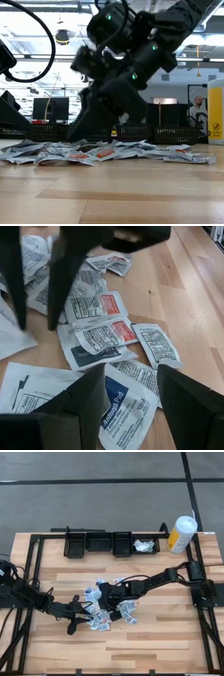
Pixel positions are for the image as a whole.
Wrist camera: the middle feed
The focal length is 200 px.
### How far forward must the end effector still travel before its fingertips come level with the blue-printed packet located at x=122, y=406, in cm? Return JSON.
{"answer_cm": 1.1}

